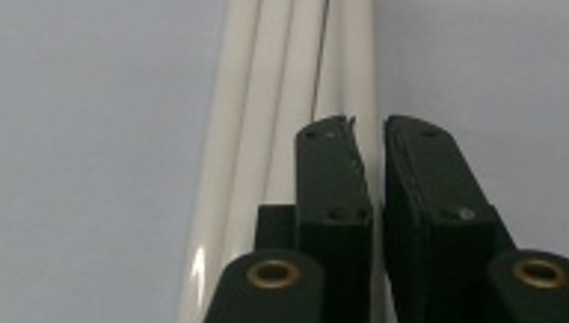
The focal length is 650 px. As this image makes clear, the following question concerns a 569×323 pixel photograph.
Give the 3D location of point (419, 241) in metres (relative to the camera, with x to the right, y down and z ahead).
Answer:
(0.016, 0.009, 0.075)

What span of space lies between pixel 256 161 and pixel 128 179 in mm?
28

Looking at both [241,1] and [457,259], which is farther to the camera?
[241,1]

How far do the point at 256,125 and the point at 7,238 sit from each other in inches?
2.18

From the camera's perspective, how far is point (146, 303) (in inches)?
4.95

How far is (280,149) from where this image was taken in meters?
0.126

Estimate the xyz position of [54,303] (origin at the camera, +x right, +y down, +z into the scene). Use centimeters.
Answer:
(-4.4, 2.7, 12.7)

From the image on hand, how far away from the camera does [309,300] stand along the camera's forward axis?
68mm

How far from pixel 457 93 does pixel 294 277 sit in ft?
0.270

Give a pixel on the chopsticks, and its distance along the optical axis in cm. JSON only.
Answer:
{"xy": [274, 13], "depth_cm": 14.6}

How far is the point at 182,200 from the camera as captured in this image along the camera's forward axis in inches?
5.30

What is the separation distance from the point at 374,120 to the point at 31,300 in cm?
7.5

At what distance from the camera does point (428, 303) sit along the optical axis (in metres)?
0.076

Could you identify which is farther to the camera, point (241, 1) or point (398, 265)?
point (241, 1)

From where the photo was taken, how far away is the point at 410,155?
8.9cm

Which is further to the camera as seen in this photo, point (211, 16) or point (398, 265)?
point (211, 16)

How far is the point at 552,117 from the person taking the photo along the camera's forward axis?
135 millimetres

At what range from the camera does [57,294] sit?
0.128 meters
